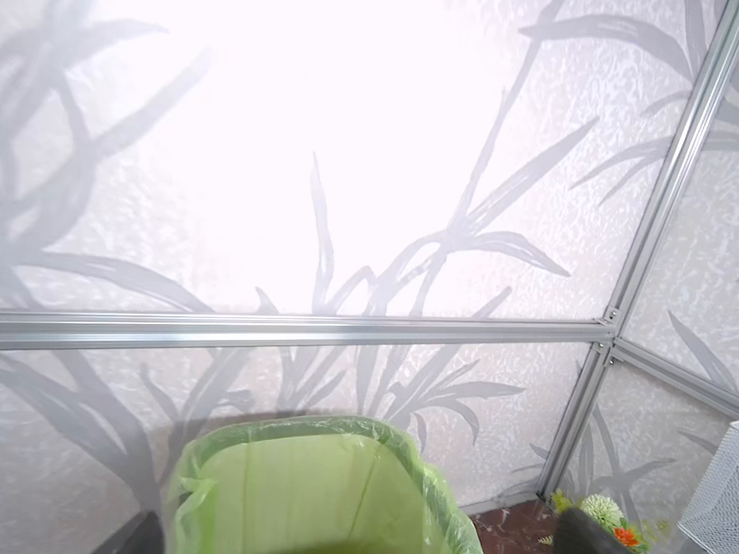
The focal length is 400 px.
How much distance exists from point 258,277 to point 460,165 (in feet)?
1.016

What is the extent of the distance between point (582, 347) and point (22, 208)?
0.902 metres

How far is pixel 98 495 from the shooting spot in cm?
49.2

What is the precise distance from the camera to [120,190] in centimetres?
41.0

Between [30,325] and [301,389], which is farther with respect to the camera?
[301,389]

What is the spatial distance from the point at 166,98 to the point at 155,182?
0.256 feet

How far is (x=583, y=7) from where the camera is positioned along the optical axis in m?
0.567

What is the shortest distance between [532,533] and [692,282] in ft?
1.711

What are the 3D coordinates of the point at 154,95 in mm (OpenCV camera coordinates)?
(-213, -166, 399)

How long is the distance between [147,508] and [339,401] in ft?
0.986

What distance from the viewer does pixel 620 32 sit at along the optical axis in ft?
1.989

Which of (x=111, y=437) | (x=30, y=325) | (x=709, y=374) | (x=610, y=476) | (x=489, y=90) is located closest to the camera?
(x=30, y=325)

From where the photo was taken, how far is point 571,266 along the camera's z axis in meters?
0.725

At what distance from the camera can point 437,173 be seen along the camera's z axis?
0.558m

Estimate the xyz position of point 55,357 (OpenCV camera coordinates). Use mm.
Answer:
(-350, 85, 428)

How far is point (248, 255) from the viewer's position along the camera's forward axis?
1.589 ft

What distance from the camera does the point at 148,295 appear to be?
45.0 centimetres

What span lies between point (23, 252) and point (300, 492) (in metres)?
0.384

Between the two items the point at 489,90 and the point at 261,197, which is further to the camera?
the point at 489,90

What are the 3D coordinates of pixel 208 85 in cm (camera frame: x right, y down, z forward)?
(-16.6, -18.2, 41.6)

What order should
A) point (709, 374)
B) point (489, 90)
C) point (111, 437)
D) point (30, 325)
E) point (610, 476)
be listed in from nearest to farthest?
point (30, 325)
point (111, 437)
point (489, 90)
point (709, 374)
point (610, 476)

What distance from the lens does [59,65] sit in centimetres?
36.3
